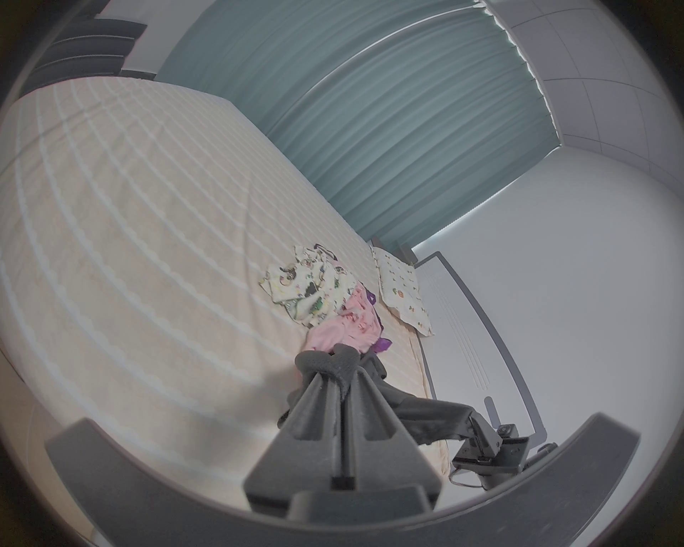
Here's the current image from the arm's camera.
Prompt: What's the distance to the surface at (489,333) from the camera position?
Response: 79.0 cm

Prompt: does the surface at (440,199) sit closer to the lens than the surface at (230,193) does
Write 1 for yes and 0 for no.
Response: 0

Prompt: Is the surface at (441,331) nearer the camera than the surface at (416,230), or is it the reverse?
Response: The surface at (441,331)

Prompt: How far away does the surface at (281,380) sit from the point where this was shot?
Response: 30.1 cm

Prompt: Compute the depth of the surface at (407,248) in camera coordinates.
Response: 178.7 cm

